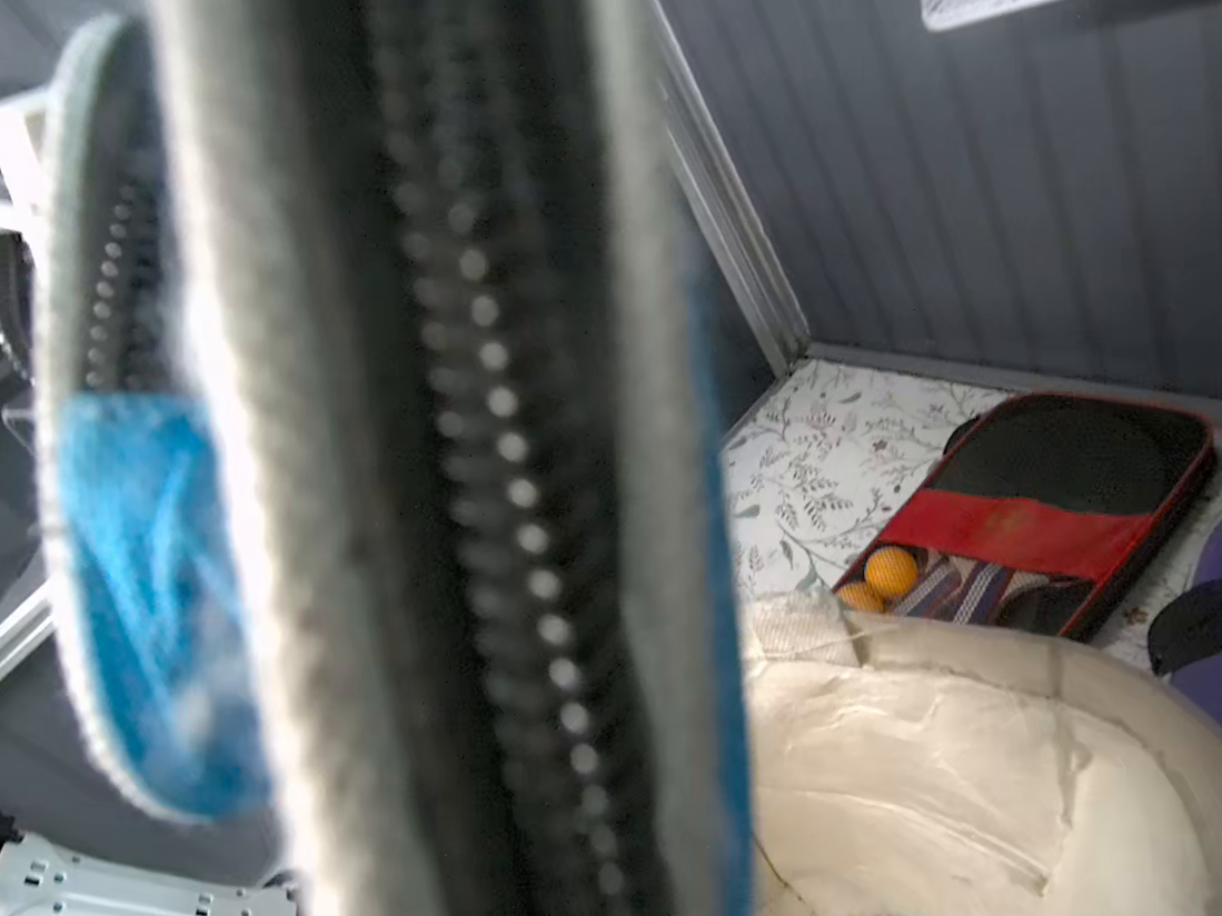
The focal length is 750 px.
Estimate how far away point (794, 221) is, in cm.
83.6
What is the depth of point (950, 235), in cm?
67.2
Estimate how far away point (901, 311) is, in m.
0.80
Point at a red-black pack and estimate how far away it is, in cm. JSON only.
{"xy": [1062, 486], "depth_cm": 56.6}
